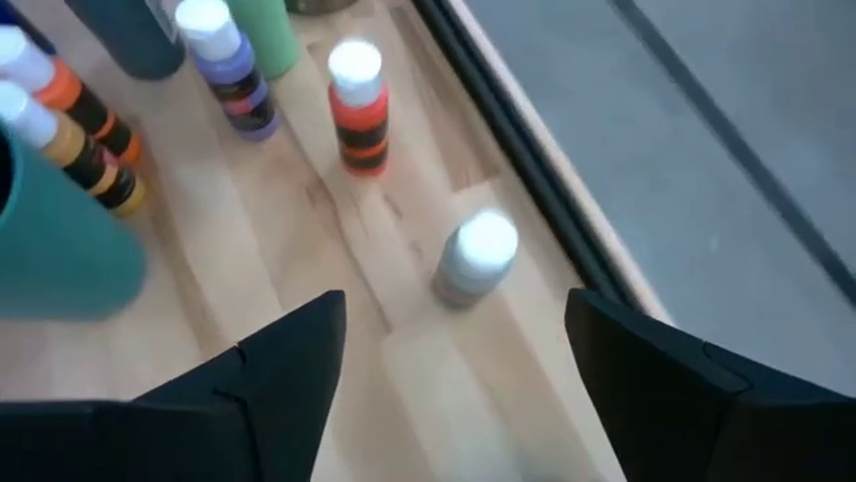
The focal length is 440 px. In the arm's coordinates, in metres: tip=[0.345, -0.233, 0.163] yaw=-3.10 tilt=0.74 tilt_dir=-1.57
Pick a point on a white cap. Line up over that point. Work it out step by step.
White cap: pixel (24, 62)
Spot straight below the gripper: (432, 370)
Offset right in the image ≈ -0.204 m
Offset up in the image ≈ 0.133 m
Image right, in the arm's axes = (cos(yaw), sin(yaw)) = (cos(-3.10), sin(-3.10)) = (-0.999, -0.042)
Image up, in the arm's axes = (-sin(yaw), cos(yaw)) = (0.042, -0.999)
Move = offset right · image right + offset up · image up = -0.204 · (-0.999, -0.042) + 0.133 · (0.042, -0.999) = (0.209, -0.124) m
Goal = tip + move = (0.345, -0.233) + (0.209, -0.124) = (0.554, -0.357) m
Distance to move = √(0.209² + (-0.124)²) = 0.243 m
Lined up already (within 0.02 m)? 0.243 ≥ 0.02, so no
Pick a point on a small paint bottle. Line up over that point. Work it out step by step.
Small paint bottle: pixel (221, 51)
Spot straight below the gripper: (432, 370)
Offset right in the image ≈ -0.119 m
Offset up in the image ≈ 0.155 m
Image right, in the arm's axes = (cos(yaw), sin(yaw)) = (cos(-3.10), sin(-3.10)) = (-0.999, -0.042)
Image up, in the arm's axes = (-sin(yaw), cos(yaw)) = (0.042, -0.999)
Move = offset right · image right + offset up · image up = -0.119 · (-0.999, -0.042) + 0.155 · (0.042, -0.999) = (0.125, -0.150) m
Goal = tip + move = (0.345, -0.233) + (0.125, -0.150) = (0.470, -0.383) m
Distance to move = √(0.125² + (-0.150)²) = 0.195 m
Lined up already (within 0.02 m)? 0.195 ≥ 0.02, so no
